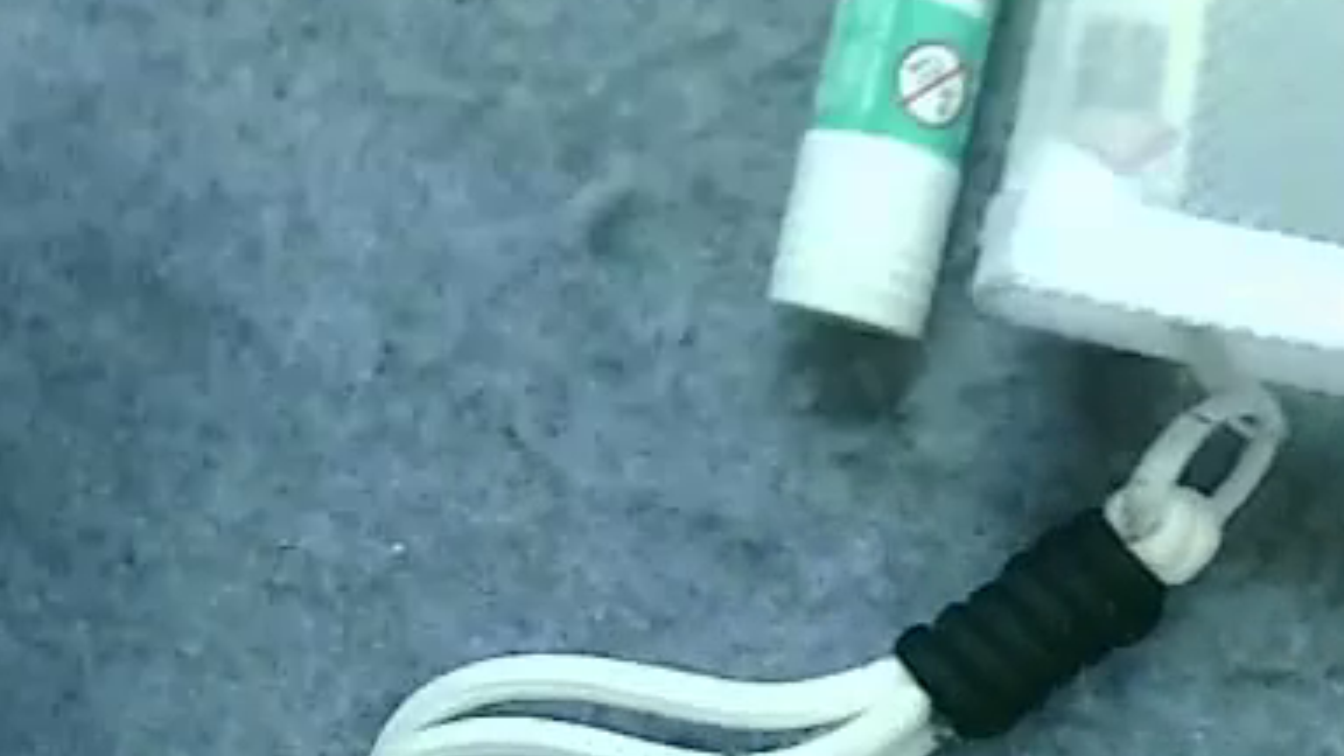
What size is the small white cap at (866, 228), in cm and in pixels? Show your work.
True size ≈ 2.1 cm
Edge pixels: (844, 318), (889, 138)
Apparent size = √((889 - 844)² + (318 - 138)²) = 186 px
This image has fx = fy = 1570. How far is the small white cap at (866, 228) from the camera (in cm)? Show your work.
Distance = focal length · true size / apparent size = 1570 · 2.1 / 186 = 17.7 cm
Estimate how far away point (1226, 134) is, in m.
0.189
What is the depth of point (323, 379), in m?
0.219
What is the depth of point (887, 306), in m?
0.183
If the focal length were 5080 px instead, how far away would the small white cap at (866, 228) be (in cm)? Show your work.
Distance = focal length · true size / apparent size = 5080 · 2.1 / 186 = 57.4 cm
